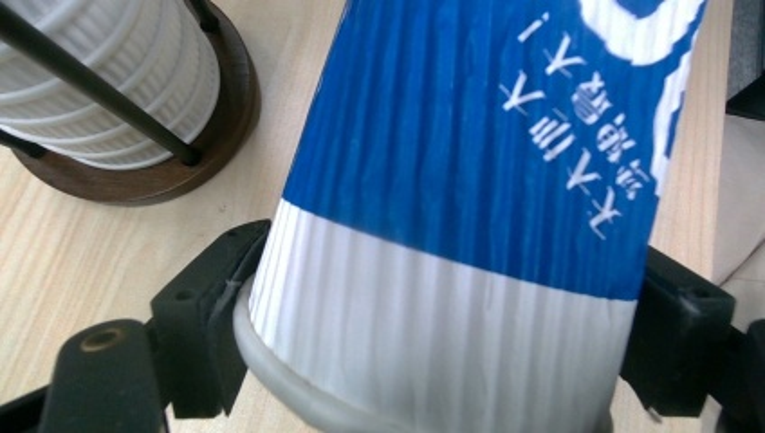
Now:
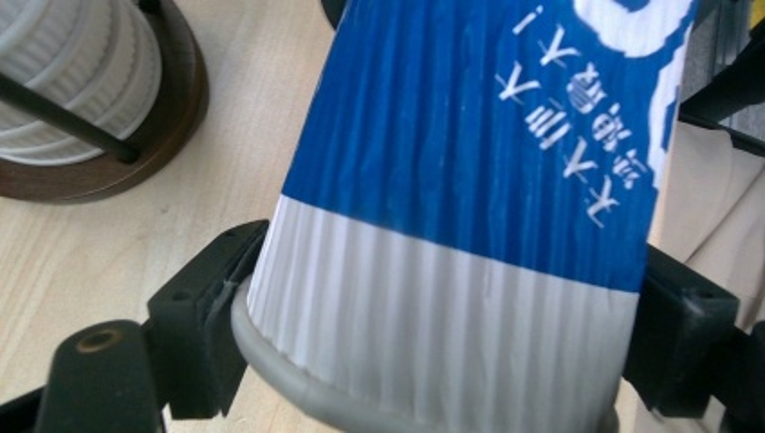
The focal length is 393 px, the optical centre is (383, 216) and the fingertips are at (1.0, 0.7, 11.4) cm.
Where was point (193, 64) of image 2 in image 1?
[247, 74]
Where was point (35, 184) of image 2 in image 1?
[113, 187]
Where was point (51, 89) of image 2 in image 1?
[134, 94]
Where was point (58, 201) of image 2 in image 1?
[131, 202]
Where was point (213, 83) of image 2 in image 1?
[264, 92]
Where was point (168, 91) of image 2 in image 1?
[226, 99]
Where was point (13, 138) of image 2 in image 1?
[98, 141]
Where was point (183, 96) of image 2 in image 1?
[238, 104]
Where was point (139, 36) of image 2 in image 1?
[202, 51]
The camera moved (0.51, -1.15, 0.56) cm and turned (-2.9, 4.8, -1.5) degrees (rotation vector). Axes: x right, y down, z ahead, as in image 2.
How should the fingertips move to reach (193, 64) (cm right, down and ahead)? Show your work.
Same point in image 1: (247, 74)
Lens distortion: small
With the camera's turn undone = (247, 74) rotated by (2.9, -4.8, 1.5) degrees = (210, 42)
Shift in y = 42 - 64 = -22 px
Pixels from centre = 42 - 216 = -174 px
Depth = (focal length × move down - pixels from centre × move ahead) / shift = (393 × (-1.15) - (-174) × 0.56) / (-22) = (-451.95 - (-97.44)) / (-22) = -354.51 / (-22) = 16.1 cm
Right of the camera = (x - centre x) × depth / focal length = (193 - 383) × 16.1 / 393 = -7.8 cm
Down from the camera = (y - centre y) × depth / focal length = (64 - 216) × 16.1 / 393 = -6.2 cm
From the fingertips = (right, down, depth) - fingertips = (-7.8, -6.2, 16.1) - (1.0, 0.7, 11.4) = (-8.8, -6.9, 4.7) cm
Is that point where the fingertips would close? no
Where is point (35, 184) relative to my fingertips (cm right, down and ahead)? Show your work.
Same point in image 1: (113, 187)
Lens distortion: small
With the camera's turn undone = (113, 187) rotated by (2.9, -4.8, 1.5) degrees = (61, 156)
Shift in y = 156 - 184 = -28 px
Pixels from centre = 156 - 216 = -60 px
Depth = (focal length × move down - pixels from centre × move ahead) / shift = (393 × (-1.15) - (-60) × 0.56) / (-28) = (-451.95 - (-33.6)) / (-28) = -418.35 / (-28) = 14.9 cm
Right of the camera = (x - centre x) × depth / focal length = (35 - 383) × 14.9 / 393 = -13.2 cm
Down from the camera = (y - centre y) × depth / focal length = (184 - 216) × 14.9 / 393 = -1.2 cm
From the fingertips = (right, down, depth) - fingertips = (-13.2, -1.2, 14.9) - (1.0, 0.7, 11.4) = (-14.2, -1.9, 3.5) cm
Is that point where the fingertips would close? no
